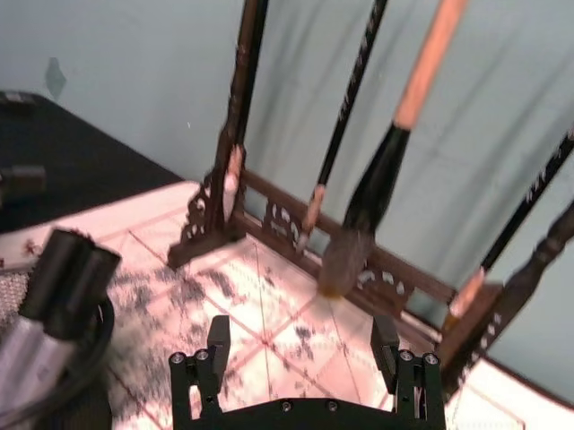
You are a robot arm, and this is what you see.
1. what is distance of the spot at (500, 30) to the camera
[inches]
10.7 inches
2. From the viewpoint of this shot, is the spot at (447, 150) under 5 inches away? (yes/no)
no
3. I want to know how far the spot at (242, 176) is from the camera. [inches]
12.9 inches
4. From the camera, how far is the spot at (334, 338) in inches?
13.2 inches
5. Please report the distance between the lens and the spot at (272, 117). [inches]
16.1 inches
6. Farther one, the spot at (498, 269) or the spot at (257, 277)?
the spot at (257, 277)
7. Give an estimate of the distance between the spot at (447, 150) and the spot at (272, 117). [inches]
7.6 inches
8. Based on this photo, what's the distance between the spot at (257, 277) and the spot at (242, 176) in inches?
4.7 inches
